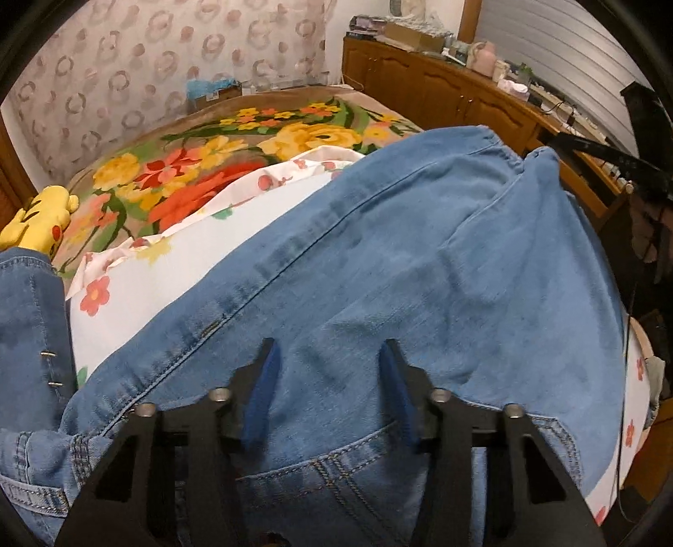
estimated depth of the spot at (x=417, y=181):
0.186 m
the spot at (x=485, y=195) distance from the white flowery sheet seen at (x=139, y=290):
0.278 m
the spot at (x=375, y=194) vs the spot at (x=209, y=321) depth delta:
0.049 m
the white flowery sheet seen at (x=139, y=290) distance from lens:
0.140 m
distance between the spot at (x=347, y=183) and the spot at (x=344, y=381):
0.129 m
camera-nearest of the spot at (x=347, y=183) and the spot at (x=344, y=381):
the spot at (x=344, y=381)
